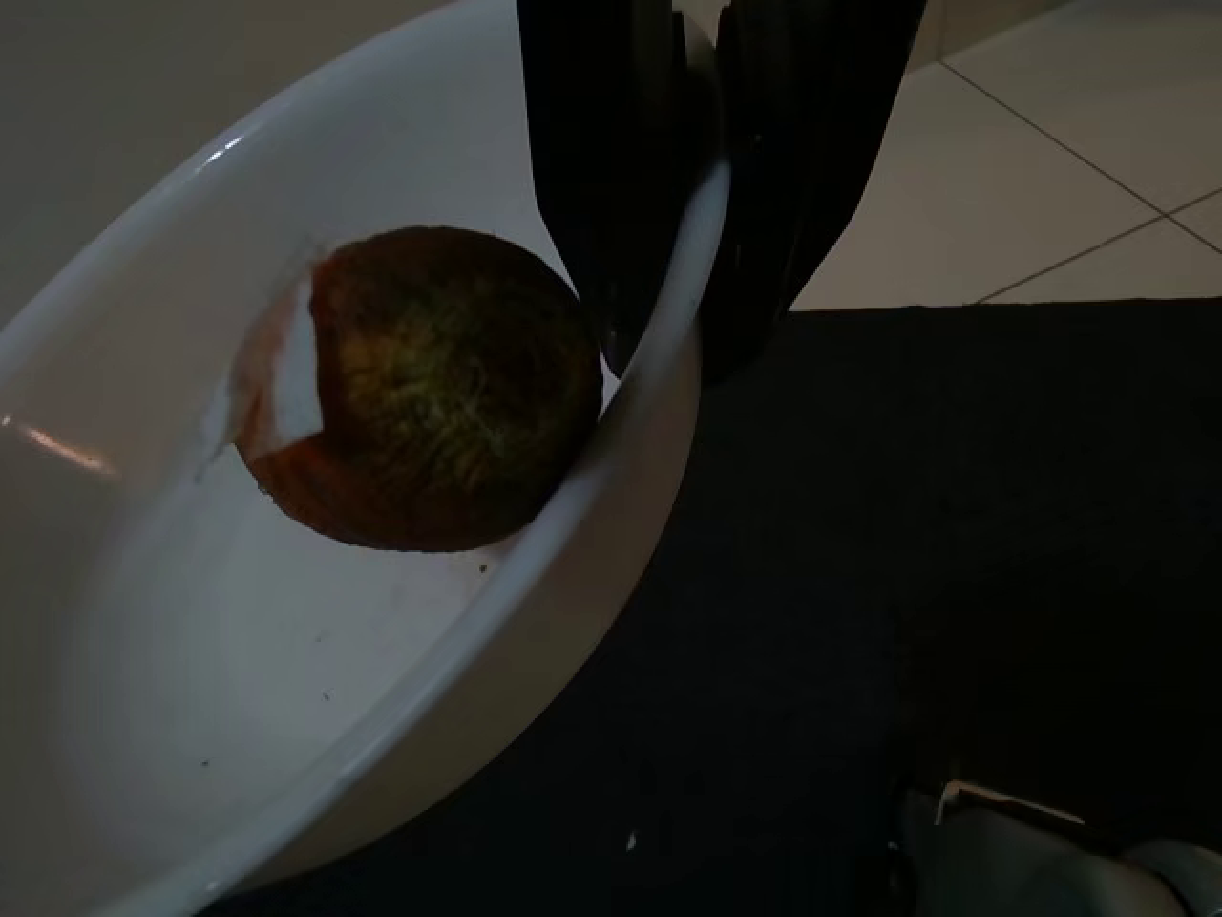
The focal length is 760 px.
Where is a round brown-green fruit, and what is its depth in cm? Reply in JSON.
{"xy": [430, 392], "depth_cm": 6.9}
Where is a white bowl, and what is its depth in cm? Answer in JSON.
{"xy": [289, 669], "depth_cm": 13.2}
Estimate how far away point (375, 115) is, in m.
0.160
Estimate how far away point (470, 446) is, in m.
0.069
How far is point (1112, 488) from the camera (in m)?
0.446
